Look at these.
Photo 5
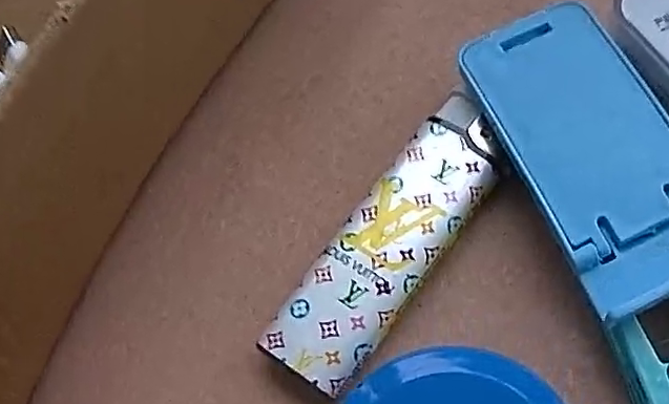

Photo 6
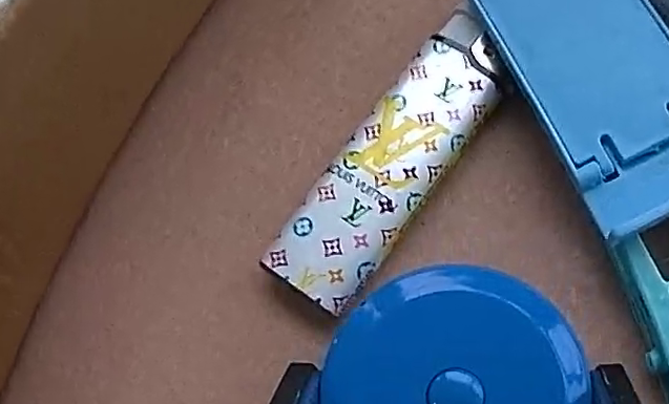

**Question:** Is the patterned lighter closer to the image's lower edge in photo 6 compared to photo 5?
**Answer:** no

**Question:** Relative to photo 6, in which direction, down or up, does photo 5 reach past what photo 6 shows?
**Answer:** up

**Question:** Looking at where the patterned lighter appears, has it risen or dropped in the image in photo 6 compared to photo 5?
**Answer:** risen

